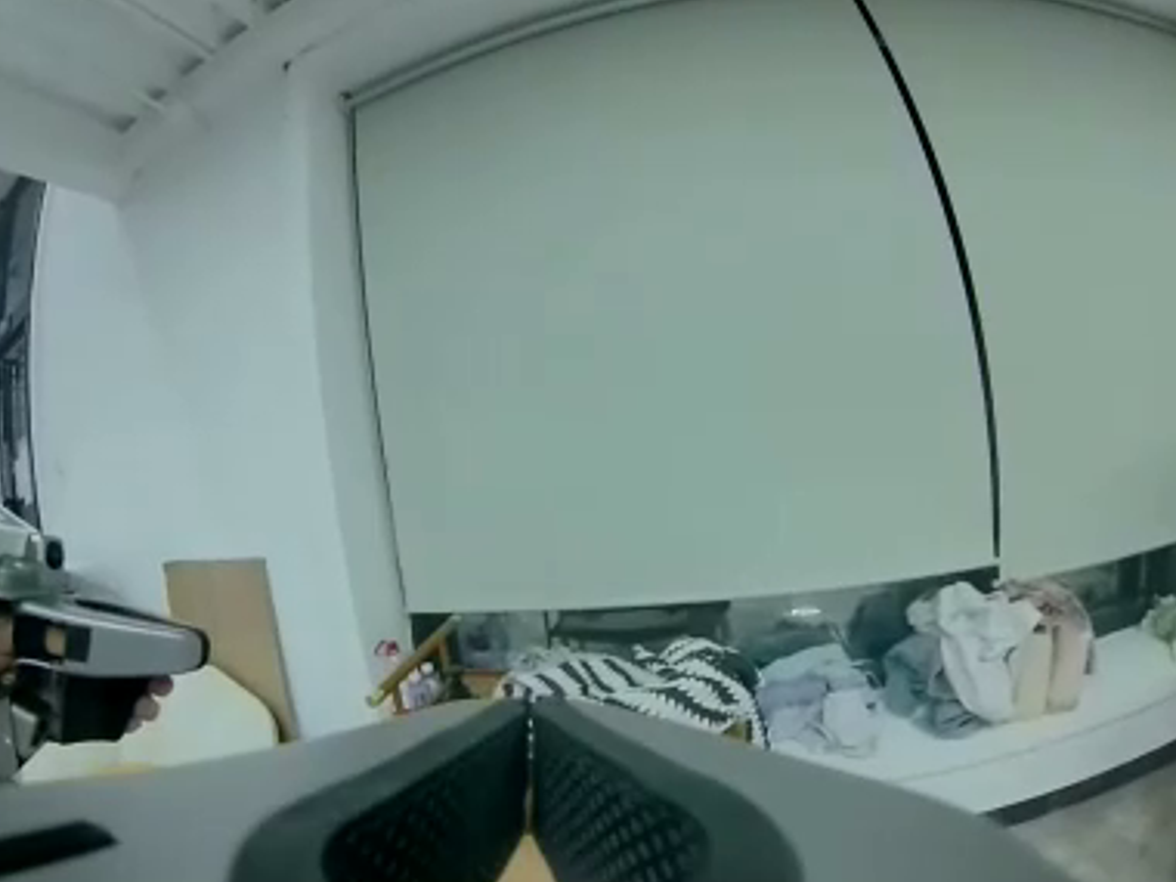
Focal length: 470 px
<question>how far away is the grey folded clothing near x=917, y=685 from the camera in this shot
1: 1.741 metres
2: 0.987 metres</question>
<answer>2</answer>
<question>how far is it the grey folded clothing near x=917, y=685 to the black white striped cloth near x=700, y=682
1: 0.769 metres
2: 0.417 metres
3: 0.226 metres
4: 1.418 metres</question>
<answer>1</answer>
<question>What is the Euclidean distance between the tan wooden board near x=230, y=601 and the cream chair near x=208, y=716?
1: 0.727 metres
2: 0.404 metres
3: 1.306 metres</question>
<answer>2</answer>
